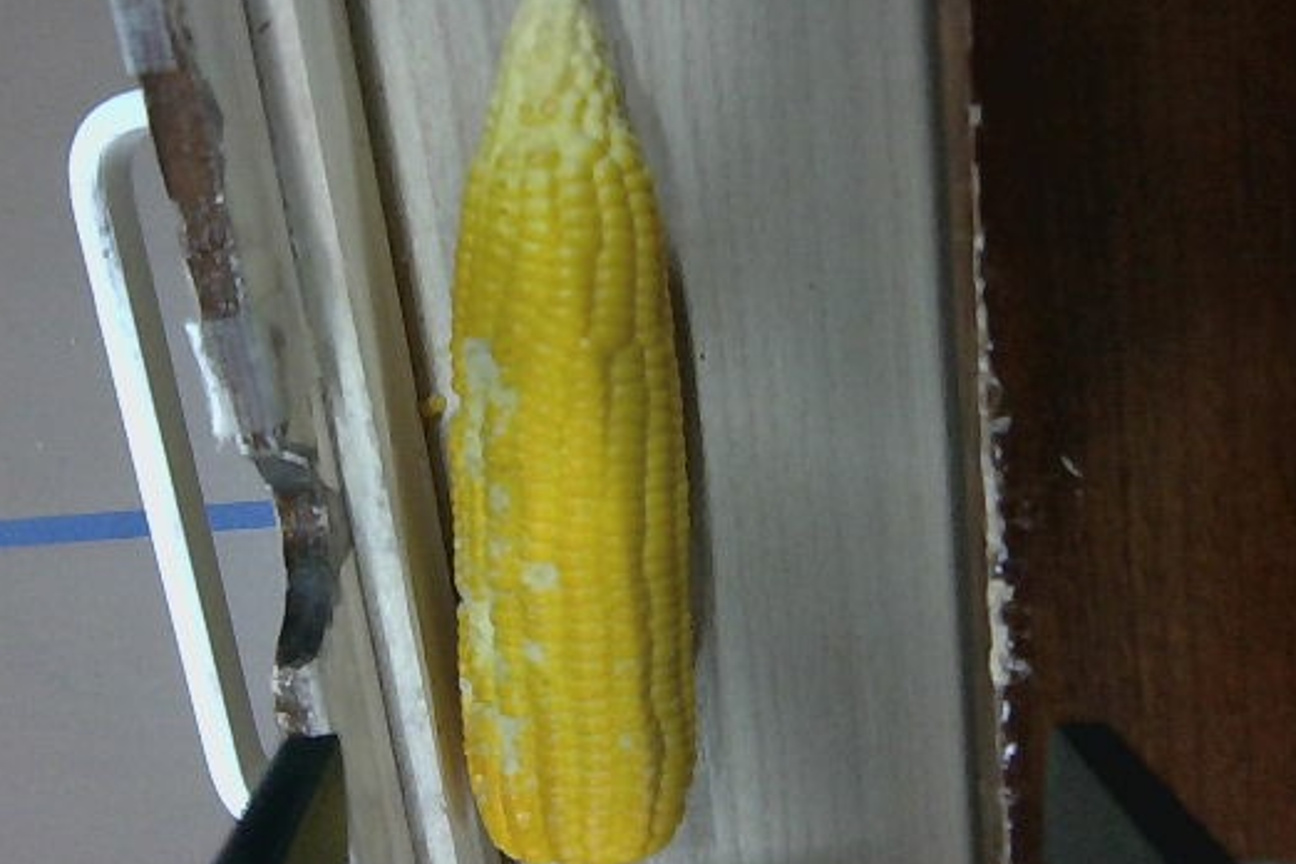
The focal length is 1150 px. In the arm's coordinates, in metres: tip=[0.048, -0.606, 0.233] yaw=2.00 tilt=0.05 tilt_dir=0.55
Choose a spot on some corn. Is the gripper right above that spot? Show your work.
Corn: pixel (567, 435)
Where the gripper would land: (661, 578)
Offset right in the image ≈ -0.017 m
Offset up in the image ≈ 0.031 m
Image right, in the arm's axes = (cos(yaw), sin(yaw)) = (cos(2.00), sin(2.00)) = (-0.416, 0.909)
Image up, in the arm's axes = (-sin(yaw), cos(yaw)) = (-0.909, -0.416)
Move = offset right × image right + offset up × image up = -0.017 × (-0.416, 0.909) + 0.031 × (-0.909, -0.416) = (-0.021, -0.028) m
New position = tip + move = (0.048, -0.606) + (-0.021, -0.028) = (0.027, -0.634) m
Distance to move = √((-0.021)² + (-0.028)²) = 0.035 m
Lined up (within 0.02 m)? 0.035 ≥ 0.02, so no
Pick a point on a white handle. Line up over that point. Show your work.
White handle: pixel (112, 127)
Where the gripper would land: (661, 578)
Offset right in the image ≈ -0.105 m
Offset up in the image ≈ 0.090 m
Image right, in the arm's axes = (cos(yaw), sin(yaw)) = (cos(2.00), sin(2.00)) = (-0.416, 0.909)
Image up, in the arm's axes = (-sin(yaw), cos(yaw)) = (-0.909, -0.416)
Move = offset right × image right + offset up × image up = -0.105 × (-0.416, 0.909) + 0.090 × (-0.909, -0.416) = (-0.038, -0.133) m
New position = tip + move = (0.048, -0.606) + (-0.038, -0.133) = (0.010, -0.739) m
Distance to move = √((-0.038)² + (-0.133)²) = 0.138 m
Already lined up (within 0.02 m)? 0.138 ≥ 0.02, so no
